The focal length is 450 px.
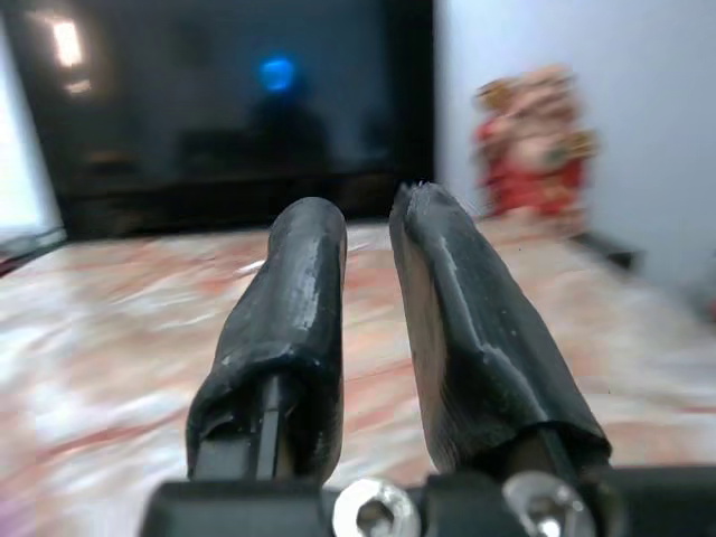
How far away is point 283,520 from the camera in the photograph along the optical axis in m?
0.061

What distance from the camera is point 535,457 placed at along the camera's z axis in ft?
0.242

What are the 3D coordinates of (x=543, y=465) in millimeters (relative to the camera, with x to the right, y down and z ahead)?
(31, 34, 74)

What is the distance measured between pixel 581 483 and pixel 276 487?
48 mm

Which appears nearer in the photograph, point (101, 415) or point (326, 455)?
point (326, 455)

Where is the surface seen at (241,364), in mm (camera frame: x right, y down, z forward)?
(-19, 17, 74)

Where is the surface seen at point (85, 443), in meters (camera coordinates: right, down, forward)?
(-0.217, 0.144, 0.360)

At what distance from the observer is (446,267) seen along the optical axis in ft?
0.235

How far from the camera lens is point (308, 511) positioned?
0.062 m

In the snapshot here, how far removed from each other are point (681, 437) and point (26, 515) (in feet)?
1.476

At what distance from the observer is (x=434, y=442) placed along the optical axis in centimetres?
8.6

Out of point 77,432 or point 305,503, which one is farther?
point 77,432

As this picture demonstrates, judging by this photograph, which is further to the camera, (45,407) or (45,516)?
(45,407)

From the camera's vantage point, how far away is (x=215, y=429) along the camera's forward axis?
74 mm

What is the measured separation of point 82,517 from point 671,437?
0.406 metres

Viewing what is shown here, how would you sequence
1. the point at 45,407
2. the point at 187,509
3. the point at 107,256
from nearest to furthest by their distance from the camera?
the point at 187,509
the point at 45,407
the point at 107,256

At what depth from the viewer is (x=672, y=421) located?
1.128 ft

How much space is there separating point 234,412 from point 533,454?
0.162 ft

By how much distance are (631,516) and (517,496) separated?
16 millimetres

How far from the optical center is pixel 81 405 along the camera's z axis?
41.4cm

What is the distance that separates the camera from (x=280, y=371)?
73 millimetres

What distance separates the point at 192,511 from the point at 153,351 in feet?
1.662

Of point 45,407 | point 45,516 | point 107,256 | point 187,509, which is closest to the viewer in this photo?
point 187,509
